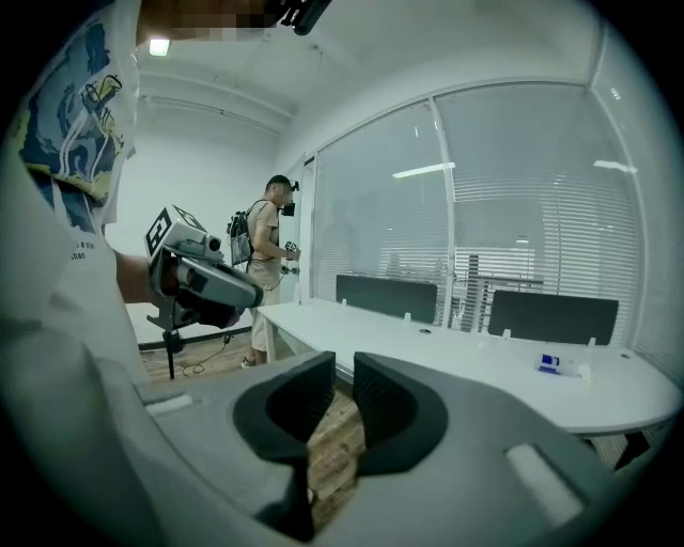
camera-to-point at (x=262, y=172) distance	2191 millimetres.
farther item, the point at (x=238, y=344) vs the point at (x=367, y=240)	The point at (x=238, y=344).
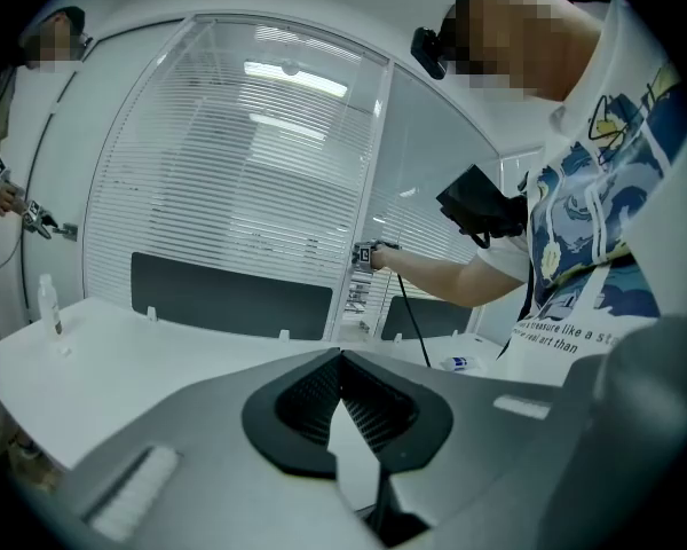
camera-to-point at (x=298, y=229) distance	624 millimetres.
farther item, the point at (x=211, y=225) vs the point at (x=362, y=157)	The point at (x=362, y=157).
